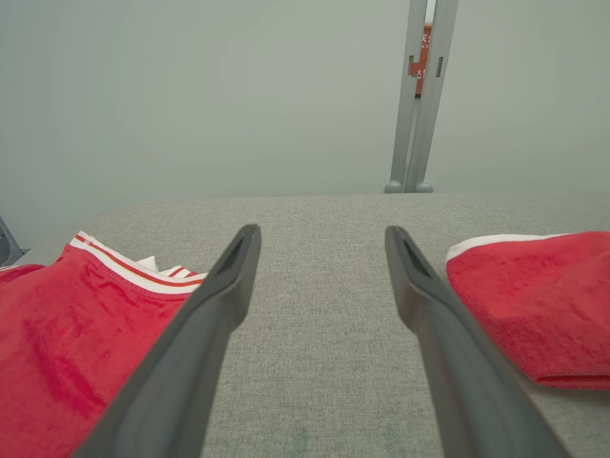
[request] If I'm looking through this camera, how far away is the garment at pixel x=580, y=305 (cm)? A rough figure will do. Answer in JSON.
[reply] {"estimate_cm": 17}
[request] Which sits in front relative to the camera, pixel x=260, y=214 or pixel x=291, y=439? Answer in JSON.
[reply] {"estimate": "pixel x=291, y=439"}
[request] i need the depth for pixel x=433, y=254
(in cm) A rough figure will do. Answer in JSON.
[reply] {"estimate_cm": 28}
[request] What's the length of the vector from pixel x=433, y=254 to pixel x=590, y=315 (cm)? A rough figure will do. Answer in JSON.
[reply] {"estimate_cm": 13}
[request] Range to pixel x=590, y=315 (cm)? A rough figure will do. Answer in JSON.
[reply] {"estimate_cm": 16}
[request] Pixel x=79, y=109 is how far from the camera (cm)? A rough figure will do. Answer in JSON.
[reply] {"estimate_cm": 63}
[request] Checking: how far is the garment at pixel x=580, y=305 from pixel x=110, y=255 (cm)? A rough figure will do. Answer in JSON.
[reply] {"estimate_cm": 33}
